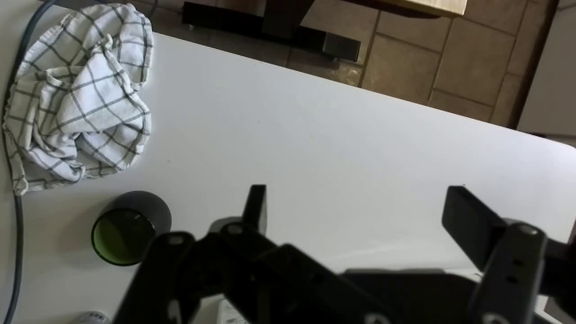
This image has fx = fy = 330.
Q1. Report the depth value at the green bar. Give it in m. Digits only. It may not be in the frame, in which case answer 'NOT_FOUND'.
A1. NOT_FOUND

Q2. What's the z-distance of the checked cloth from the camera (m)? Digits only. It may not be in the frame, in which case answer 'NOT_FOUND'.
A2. 0.503

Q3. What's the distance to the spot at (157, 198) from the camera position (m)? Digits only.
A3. 0.559

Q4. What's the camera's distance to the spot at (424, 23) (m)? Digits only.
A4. 1.229

